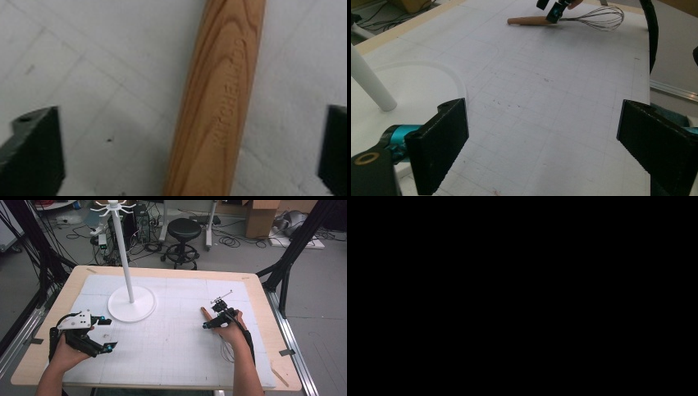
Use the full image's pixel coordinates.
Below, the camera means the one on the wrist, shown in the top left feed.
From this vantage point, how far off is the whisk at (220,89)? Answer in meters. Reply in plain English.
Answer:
Maybe 0.104 meters.
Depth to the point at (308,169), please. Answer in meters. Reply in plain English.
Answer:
About 0.118 meters.
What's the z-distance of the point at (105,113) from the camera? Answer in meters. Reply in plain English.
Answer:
0.122 meters or so.
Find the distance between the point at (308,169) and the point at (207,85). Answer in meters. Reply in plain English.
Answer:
Approximately 0.049 meters.
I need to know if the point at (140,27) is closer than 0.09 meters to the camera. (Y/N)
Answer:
N
